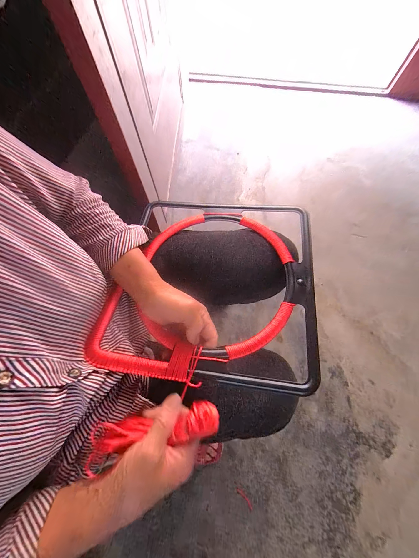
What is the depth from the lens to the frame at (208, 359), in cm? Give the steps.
Edges: (86, 341), (318, 340)
True span across the line of sight ≈ 39.2 cm
Span in the image = √((318 - 86)² + (341 - 340)²) = 232 px
Focal length ≈ 200 px
Depth = focal length × true span / span in the image = 200 × 39.2 / 232 = 33.8 cm
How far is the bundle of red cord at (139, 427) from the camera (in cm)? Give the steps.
Edges: (87, 458), (218, 413)
True span across the line of sight ≈ 16.5 cm
Span in the image = √((218 - 87)² + (458 - 413)²) = 139 px
Depth = focal length × true span / span in the image = 200 × 16.5 / 139 = 23.7 cm
